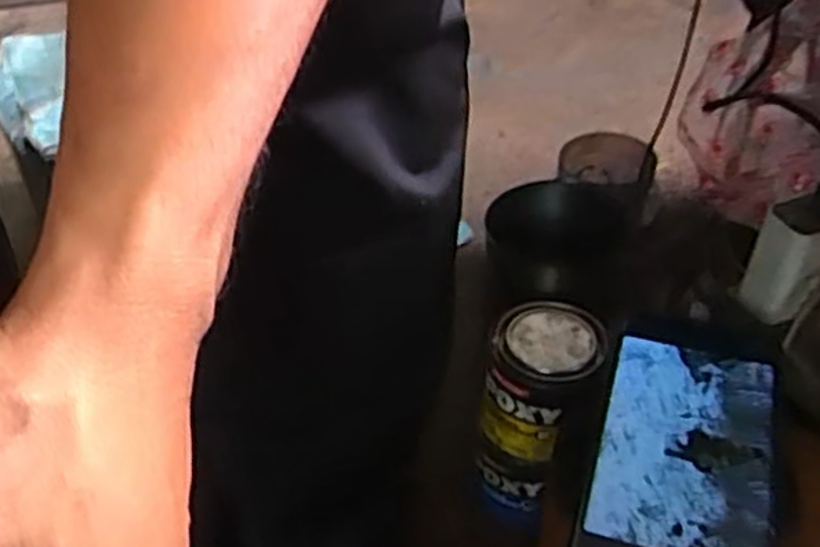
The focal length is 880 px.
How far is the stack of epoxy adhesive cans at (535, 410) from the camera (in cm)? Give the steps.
Edges: (570, 305), (483, 502)
Real size ~ 13.8 cm
Size in the image = sqrt((570 - 483)**2 + (502 - 305)**2) = 215 px
Depth = focal length * real size / size in the image = 880 * 13.8 / 215 = 56.5 cm
